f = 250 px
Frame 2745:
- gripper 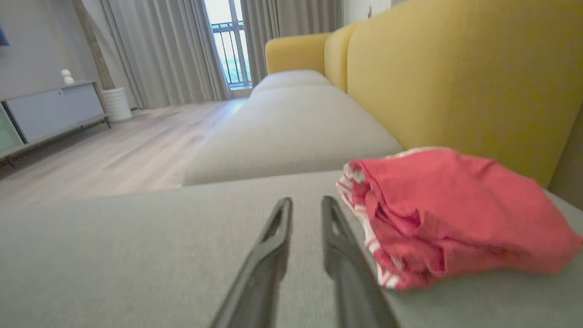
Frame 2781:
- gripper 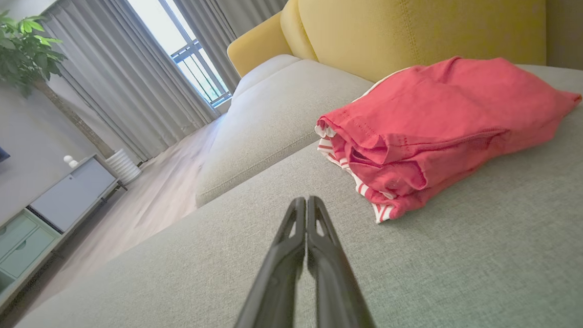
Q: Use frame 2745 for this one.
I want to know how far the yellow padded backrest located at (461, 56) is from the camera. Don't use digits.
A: Forty-six centimetres.
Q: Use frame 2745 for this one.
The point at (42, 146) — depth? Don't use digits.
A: Two hundred forty-three centimetres.
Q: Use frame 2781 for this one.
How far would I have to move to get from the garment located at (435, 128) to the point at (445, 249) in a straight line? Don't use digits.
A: Nine centimetres.
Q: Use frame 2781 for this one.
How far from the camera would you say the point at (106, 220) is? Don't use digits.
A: Two hundred twenty-eight centimetres.
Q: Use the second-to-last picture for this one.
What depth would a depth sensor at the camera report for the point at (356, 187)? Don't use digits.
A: Twenty-nine centimetres.
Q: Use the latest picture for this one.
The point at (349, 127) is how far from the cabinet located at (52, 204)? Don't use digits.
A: Two hundred sixty-seven centimetres.
